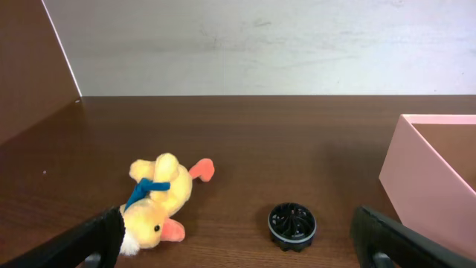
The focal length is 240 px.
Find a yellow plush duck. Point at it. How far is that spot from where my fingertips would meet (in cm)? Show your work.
Where the fingertips would meet: pixel (236, 220), depth ≈ 9.5 cm
Yellow plush duck: pixel (162, 177), depth ≈ 27.7 cm
Forward = object depth − fingertip depth = 27.7 − 9.5 = 18.2 cm
Right of the fingertips ≈ -8.7 cm
Down from the fingertips ≈ 1.5 cm
Straight-line distance = √(forward² + right² + down²) = √(18.2² + (-8.7)² + 1.5²) = 20.2 cm
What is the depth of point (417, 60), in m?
0.537
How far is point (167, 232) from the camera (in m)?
0.262
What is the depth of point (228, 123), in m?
0.510
